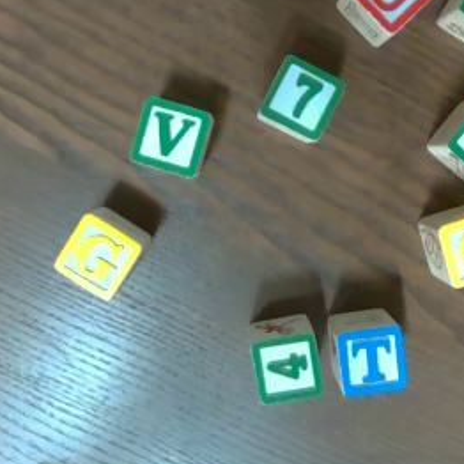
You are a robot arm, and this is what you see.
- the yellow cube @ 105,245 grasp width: 3.0 cm
